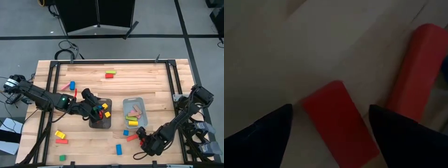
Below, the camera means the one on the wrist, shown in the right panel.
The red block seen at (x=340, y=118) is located 1.5 cm from the end effector's fingertips.
